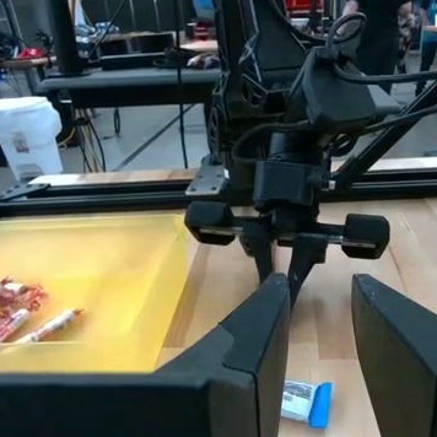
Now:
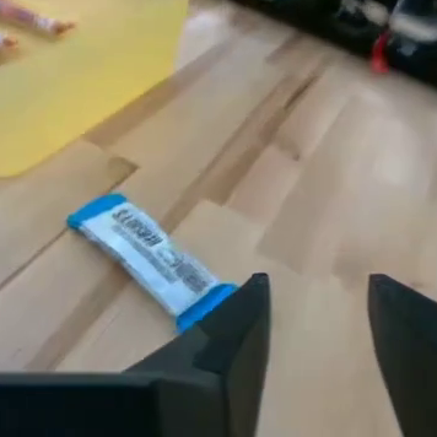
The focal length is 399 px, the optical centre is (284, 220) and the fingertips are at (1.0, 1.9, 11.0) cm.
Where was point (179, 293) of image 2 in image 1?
[299, 403]
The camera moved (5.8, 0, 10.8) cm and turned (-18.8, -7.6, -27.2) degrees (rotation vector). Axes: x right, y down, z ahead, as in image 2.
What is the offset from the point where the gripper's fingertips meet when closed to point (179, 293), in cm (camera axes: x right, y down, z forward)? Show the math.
Same point in image 1: (299, 403)
Lens distortion: small
Without the rotation = (299, 403) rotated by (18.8, 7.6, 27.2) degrees = (298, 265)
Shift in x = 298 - 179 = 119 px
Pixels from centre = 298 - 284 = 14 px
Depth = (focal length * move right - pixels from centre * move ahead) / shift = (399 * 5.8 - 14 * 10.8) / 119 = (2314.2 - 151.2) / 119 = 2163 / 119 = 18.2 cm
Right of the camera = (x - centre x) * depth / focal length = (179 - 284) * 18.2 / 399 = -4.8 cm
Down from the camera = (y - centre y) * depth / focal length = (293 - 220) * 18.2 / 399 = 3.3 cm
Offset = (right, down, depth) - fingertips = (-4.8, 3.3, 18.2) - (1.0, 1.9, 11.0) = (-5.8, 1.4, 7.2) cm
Would the fingertips close on that exact spot? no
